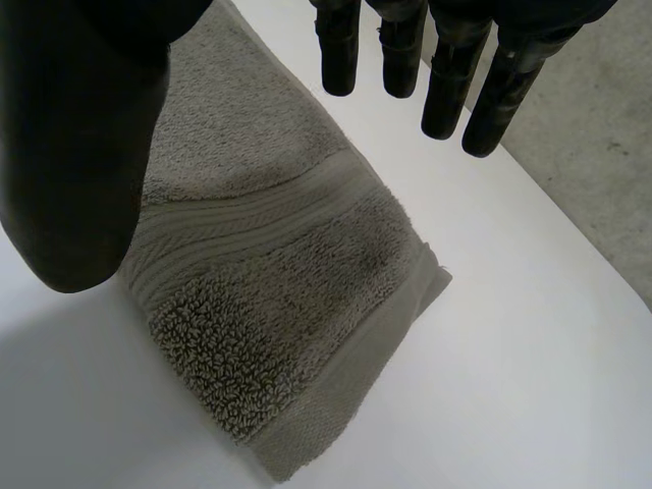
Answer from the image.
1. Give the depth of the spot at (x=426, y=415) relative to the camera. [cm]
21.7 cm.
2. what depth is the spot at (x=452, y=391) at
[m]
0.237 m.
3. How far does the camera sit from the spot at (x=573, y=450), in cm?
26.9 cm.
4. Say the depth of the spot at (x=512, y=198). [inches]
20.7 in.
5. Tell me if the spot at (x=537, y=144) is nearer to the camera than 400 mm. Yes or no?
No.
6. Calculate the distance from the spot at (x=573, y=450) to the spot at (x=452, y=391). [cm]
11.1 cm.
